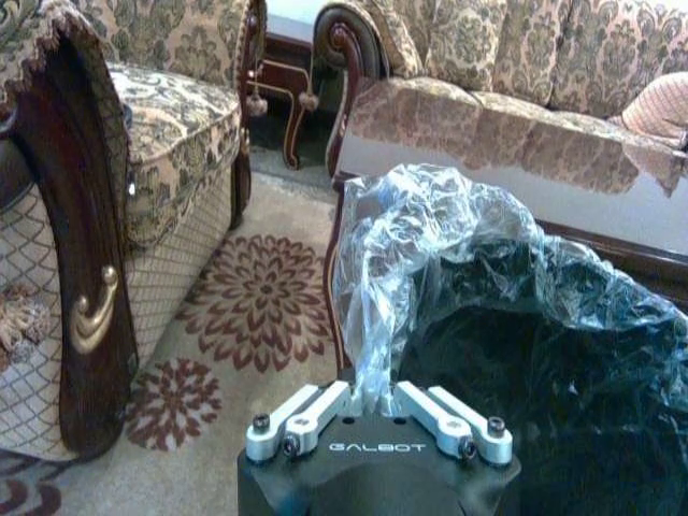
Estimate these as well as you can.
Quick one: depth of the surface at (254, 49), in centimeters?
roughly 126.1 cm
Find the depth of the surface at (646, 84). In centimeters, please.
roughly 205.5 cm
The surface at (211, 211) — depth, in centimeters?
roughly 108.6 cm
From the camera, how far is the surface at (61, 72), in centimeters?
roughly 44.8 cm
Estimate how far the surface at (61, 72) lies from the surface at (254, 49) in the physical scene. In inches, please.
roughly 35.5 in
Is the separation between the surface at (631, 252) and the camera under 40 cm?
no
